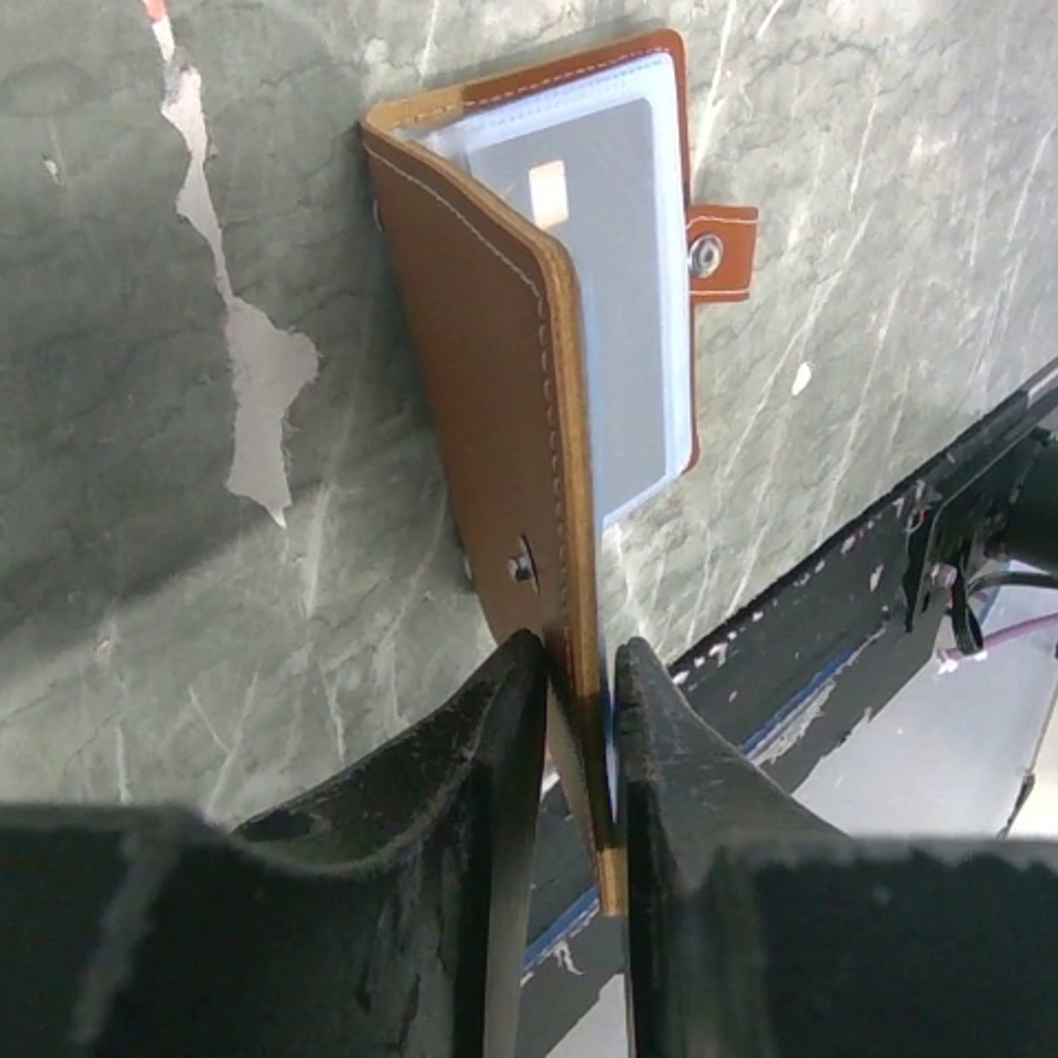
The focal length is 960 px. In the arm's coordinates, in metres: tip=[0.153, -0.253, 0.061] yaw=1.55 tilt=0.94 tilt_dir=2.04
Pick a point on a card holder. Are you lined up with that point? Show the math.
Card holder: at (501, 325)
Going straight down, the gripper lands at: (360, 533)
Gap right in the picture: about -0.009 m (measured in the arm's xy plane; from this camera angle, the point appears right of the landing spot)
Gap up in the picture: about 0.052 m
Picture right, in the arm's axes = (cos(yaw), sin(yaw)) = (cos(1.55), sin(1.55)) = (0.021, 1.000)
Picture up, in the arm's axes = (-sin(yaw), cos(yaw)) = (-1.000, 0.021)
Move = gap right * picture right + gap up * picture up = -0.009 * (0.021, 1.000) + 0.052 * (-1.000, 0.021) = (-0.052, -0.008) m
Goal = tip + move = (0.153, -0.253) + (-0.052, -0.008) = (0.101, -0.261) m
Distance to move = sqrt((-0.052)^2 + (-0.008)^2) = 0.053 m
Lined up (within 0.02 m)? 0.053 >= 0.02, so no
